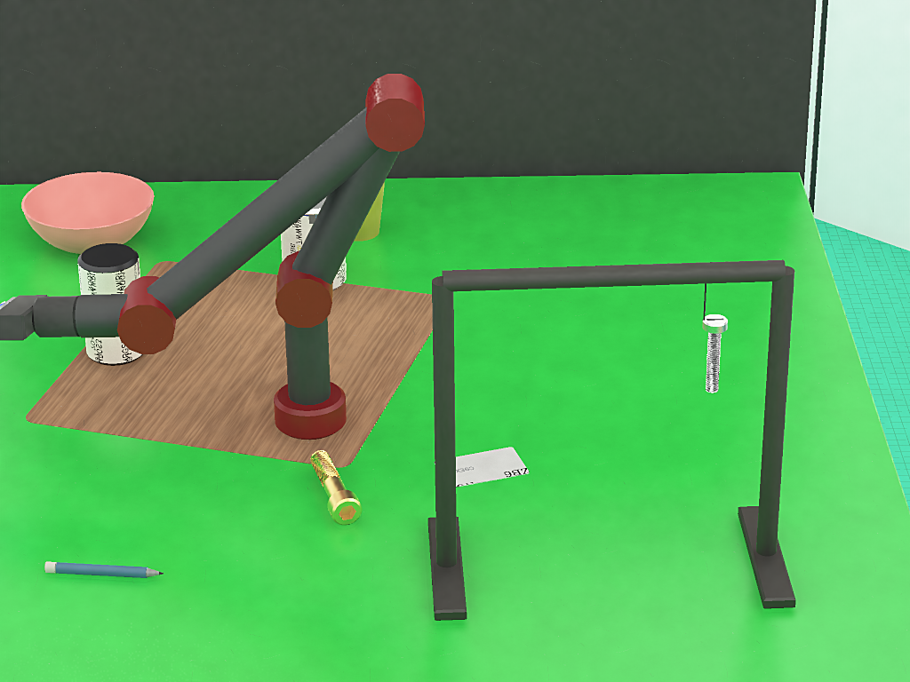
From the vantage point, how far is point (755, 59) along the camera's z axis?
3036 mm

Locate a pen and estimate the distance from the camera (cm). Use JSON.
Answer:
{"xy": [99, 569], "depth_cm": 231.1}

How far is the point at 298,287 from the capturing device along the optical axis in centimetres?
244.4

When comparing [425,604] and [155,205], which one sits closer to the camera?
[425,604]

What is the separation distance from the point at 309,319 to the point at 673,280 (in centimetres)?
45.6

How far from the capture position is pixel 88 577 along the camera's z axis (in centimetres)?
231.5

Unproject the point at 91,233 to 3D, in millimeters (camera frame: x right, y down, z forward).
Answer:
(-428, -126, 2849)

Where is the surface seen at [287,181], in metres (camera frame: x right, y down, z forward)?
(-0.166, -0.158, 2.395)

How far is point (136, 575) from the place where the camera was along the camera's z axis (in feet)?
7.573

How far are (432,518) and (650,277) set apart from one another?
1.220 ft

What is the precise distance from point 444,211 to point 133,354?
1.661 feet

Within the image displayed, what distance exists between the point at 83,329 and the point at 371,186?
326 mm

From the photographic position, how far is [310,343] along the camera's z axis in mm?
2487

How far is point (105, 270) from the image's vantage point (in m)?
2.610

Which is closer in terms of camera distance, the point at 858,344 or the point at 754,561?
the point at 754,561

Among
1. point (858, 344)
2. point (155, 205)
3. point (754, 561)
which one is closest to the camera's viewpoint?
point (754, 561)

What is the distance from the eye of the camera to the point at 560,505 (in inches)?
95.11

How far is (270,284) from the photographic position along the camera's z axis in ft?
9.297
